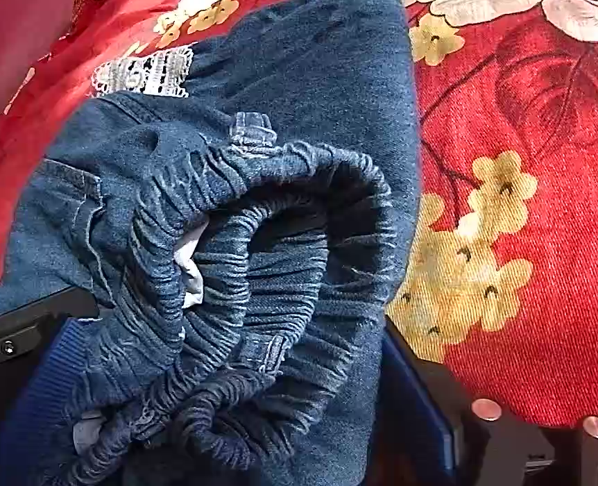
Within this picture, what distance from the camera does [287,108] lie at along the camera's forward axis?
136 mm

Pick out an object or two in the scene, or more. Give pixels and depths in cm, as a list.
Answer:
- pants (227,281): 10.3 cm

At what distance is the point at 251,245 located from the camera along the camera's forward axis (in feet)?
0.353

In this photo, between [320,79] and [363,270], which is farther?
[320,79]

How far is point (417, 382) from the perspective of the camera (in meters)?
0.088

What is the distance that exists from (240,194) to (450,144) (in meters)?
0.067

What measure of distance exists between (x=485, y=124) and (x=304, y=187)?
0.203 feet

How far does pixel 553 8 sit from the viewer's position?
4.60 inches

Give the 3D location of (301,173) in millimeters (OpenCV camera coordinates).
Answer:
(1, -16, 97)

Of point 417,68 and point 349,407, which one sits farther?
point 417,68

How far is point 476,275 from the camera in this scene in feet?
0.341

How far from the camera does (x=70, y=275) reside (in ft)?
0.445

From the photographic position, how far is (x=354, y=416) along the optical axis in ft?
0.320

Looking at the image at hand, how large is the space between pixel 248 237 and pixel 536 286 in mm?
73

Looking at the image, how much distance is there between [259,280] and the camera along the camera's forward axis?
10.6 centimetres

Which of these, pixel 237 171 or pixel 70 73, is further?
pixel 70 73

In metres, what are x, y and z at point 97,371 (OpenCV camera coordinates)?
(-0.050, 0.034, 0.097)
